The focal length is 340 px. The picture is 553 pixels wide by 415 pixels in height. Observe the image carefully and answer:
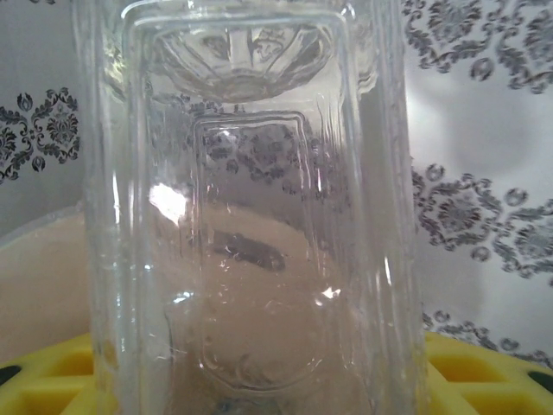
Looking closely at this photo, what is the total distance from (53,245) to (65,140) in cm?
12.4

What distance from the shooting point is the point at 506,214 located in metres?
0.262

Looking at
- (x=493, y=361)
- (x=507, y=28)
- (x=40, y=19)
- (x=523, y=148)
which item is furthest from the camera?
(x=40, y=19)

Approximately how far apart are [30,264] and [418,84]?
30.9 centimetres

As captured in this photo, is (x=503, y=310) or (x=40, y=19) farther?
(x=503, y=310)

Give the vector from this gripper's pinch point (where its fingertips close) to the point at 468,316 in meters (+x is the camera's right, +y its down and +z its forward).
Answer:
(0.183, 0.064, 0.219)

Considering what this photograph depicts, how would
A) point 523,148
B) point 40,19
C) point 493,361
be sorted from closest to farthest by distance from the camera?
point 493,361 < point 523,148 < point 40,19

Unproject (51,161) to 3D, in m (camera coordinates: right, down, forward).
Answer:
(-0.208, -0.047, 0.319)

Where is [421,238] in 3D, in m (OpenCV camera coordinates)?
(0.133, 0.025, 0.300)

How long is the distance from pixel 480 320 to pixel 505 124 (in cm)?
17.9

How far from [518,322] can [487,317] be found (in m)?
0.023

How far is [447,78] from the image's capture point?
241 mm

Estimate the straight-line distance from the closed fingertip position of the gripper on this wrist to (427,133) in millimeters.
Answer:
228

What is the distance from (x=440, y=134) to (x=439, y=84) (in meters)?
0.037

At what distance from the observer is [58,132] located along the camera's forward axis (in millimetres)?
315

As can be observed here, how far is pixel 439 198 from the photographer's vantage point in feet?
0.916

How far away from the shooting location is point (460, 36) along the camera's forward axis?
0.745ft

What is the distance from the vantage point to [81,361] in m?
0.072

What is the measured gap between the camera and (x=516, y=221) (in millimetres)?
262

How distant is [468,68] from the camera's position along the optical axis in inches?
9.16

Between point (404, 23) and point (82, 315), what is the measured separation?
0.344 m

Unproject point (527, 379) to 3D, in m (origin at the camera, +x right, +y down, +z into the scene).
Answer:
(0.047, 0.031, 0.061)

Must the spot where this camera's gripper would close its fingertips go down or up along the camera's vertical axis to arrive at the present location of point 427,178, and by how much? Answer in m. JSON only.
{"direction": "up", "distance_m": 0.060}

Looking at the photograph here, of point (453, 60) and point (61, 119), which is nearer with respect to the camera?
point (453, 60)

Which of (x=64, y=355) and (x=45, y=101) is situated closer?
(x=64, y=355)

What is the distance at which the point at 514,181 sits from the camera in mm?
250

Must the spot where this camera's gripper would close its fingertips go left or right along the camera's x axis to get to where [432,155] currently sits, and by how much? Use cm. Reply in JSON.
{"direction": "right", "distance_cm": 12.7}
